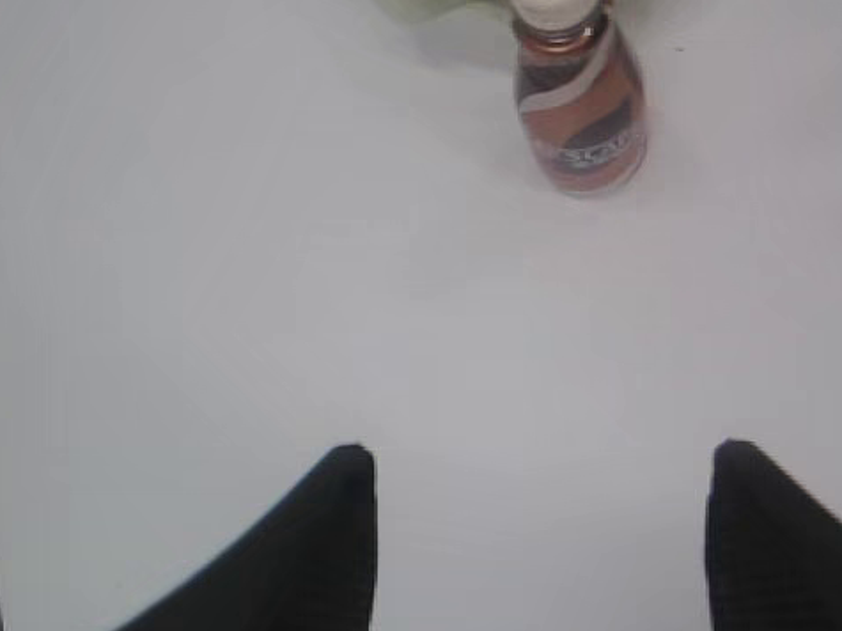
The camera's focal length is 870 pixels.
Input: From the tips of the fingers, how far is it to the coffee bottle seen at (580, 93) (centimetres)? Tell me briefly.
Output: From the end effector fingertips to the coffee bottle seen at (580, 93) it is 24.8 cm.
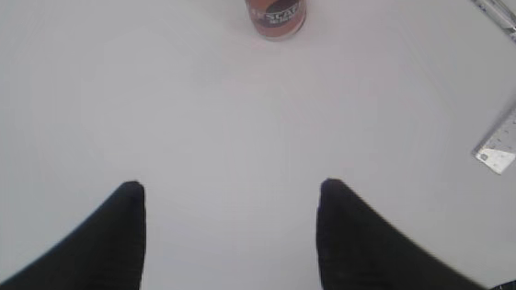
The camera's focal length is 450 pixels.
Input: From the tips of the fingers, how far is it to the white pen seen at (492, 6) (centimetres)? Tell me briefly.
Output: From the end effector fingertips to the white pen seen at (492, 6) it is 41.6 cm.
